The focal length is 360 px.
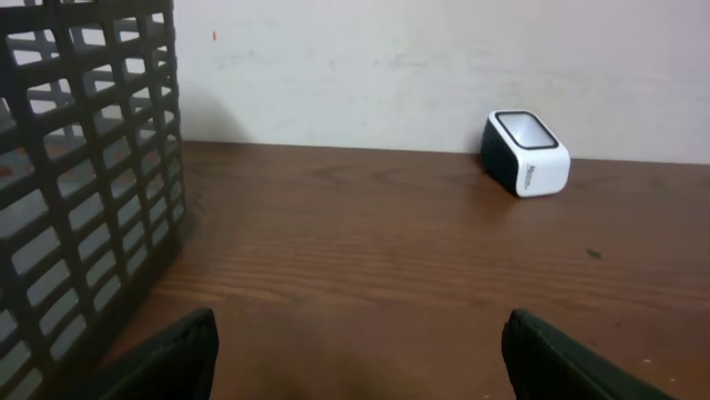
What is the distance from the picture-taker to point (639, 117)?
0.600 meters

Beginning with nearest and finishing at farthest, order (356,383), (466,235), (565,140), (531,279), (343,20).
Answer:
(356,383) → (531,279) → (466,235) → (343,20) → (565,140)

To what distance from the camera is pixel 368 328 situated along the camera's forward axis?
0.302 m

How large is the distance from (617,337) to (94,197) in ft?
1.368

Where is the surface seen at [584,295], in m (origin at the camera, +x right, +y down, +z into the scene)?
(0.220, 0.092, 0.347)

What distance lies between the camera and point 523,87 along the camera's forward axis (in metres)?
0.574

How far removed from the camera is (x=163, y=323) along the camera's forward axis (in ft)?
0.968

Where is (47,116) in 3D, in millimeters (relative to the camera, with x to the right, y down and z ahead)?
(-153, -41, 175)

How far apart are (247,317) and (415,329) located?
0.466ft

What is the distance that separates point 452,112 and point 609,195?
10.42 inches

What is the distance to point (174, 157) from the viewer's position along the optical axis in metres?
0.317

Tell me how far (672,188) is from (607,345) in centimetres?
40.6

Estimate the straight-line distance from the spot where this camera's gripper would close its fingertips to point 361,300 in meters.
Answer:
0.240

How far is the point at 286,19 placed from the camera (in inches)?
20.52

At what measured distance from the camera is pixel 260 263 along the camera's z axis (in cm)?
36.2

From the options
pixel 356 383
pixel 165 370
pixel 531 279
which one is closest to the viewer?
pixel 165 370

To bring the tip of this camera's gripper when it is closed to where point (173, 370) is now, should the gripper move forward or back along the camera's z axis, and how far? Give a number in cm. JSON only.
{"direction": "back", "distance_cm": 1.9}

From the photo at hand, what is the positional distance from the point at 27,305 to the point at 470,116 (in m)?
0.581

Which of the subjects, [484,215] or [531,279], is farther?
[484,215]

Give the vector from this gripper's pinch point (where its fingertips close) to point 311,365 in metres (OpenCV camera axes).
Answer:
(-0.034, 0.090, 0.175)

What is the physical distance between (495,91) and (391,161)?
20.2 centimetres

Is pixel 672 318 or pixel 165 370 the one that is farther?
pixel 672 318

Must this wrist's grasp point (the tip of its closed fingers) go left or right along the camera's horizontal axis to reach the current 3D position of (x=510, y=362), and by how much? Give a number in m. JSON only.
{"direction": "right", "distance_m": 0.040}

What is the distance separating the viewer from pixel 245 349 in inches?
10.98

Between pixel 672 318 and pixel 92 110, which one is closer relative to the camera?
pixel 92 110

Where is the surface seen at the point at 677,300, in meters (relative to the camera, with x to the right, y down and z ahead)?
(0.312, 0.098, 0.348)

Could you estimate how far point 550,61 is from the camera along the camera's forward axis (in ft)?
1.816
